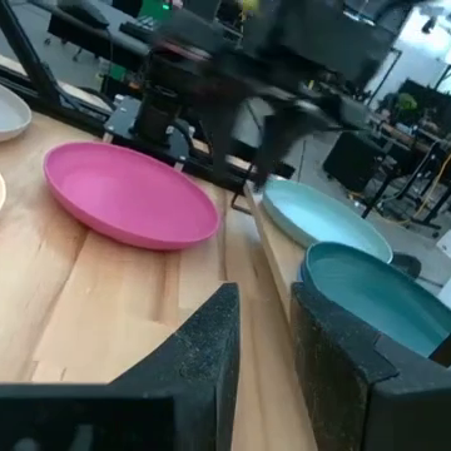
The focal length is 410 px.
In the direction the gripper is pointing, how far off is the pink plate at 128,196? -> ~35.8 cm.
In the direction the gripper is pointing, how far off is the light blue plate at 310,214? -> ~41.6 cm.
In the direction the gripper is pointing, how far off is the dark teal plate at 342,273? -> ~27.1 cm.
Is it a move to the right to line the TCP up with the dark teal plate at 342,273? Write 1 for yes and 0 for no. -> 1
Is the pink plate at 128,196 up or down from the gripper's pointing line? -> Down.
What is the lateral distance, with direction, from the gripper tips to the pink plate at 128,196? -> Left 13.4 cm.
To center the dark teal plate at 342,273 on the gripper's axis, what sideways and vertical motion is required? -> Right 9.8 cm, down 13.2 cm.
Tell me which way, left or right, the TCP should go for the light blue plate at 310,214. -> Right.
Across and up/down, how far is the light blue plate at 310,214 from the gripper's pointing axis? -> Right 9.0 cm, down 11.9 cm.
